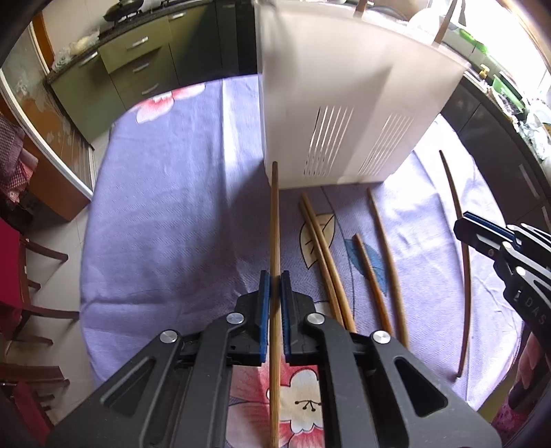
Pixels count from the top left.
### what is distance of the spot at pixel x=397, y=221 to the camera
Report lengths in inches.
In this image, the depth of the spot at pixel x=397, y=221 is roughly 7.5 in.

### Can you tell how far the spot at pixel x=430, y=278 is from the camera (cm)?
The spot at pixel x=430, y=278 lies at roughly 16.7 cm from the camera.

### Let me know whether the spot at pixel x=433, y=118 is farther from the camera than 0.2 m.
no

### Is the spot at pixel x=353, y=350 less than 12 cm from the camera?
yes

